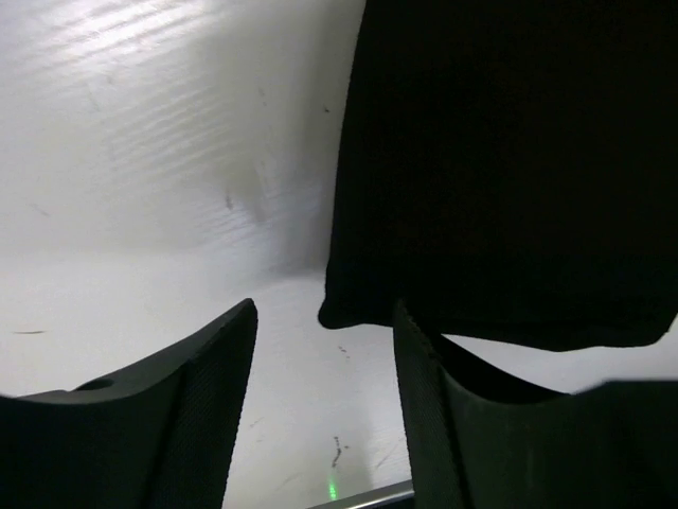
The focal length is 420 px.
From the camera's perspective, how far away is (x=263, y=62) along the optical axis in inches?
5.16

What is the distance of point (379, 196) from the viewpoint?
6.32 inches

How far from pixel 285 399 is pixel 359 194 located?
137 millimetres

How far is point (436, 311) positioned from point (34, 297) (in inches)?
6.91

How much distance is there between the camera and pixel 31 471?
0.047m

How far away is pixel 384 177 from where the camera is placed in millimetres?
156

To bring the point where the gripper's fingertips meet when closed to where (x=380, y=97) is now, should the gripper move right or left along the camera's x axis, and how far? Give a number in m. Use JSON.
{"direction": "right", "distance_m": 0.020}

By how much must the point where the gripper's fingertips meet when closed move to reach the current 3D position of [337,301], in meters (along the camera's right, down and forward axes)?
(0.005, 0.003, 0.039)

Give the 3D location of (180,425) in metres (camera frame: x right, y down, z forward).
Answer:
(-0.031, 0.032, 0.080)

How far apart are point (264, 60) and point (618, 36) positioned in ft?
0.378

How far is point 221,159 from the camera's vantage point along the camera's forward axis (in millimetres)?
149

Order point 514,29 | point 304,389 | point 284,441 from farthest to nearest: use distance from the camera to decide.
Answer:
point 284,441 → point 304,389 → point 514,29

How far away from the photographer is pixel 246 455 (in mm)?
270

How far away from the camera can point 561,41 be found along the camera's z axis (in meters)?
0.133

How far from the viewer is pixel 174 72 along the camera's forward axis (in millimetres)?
130

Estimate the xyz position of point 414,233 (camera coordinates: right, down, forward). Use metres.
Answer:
(0.031, -0.010, 0.170)

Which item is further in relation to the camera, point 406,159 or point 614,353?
point 614,353

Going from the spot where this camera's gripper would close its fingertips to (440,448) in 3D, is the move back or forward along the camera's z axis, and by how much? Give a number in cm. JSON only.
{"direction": "back", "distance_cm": 6.9}

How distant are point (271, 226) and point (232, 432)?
80mm

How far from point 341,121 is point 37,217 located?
0.118m

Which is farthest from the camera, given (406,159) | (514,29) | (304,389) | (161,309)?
(304,389)

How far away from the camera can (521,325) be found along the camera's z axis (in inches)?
8.02

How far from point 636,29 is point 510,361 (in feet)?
0.567

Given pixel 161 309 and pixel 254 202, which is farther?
pixel 161 309

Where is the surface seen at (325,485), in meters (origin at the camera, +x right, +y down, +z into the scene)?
(-0.010, 0.169, 0.309)

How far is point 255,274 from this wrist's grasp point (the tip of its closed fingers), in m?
0.045
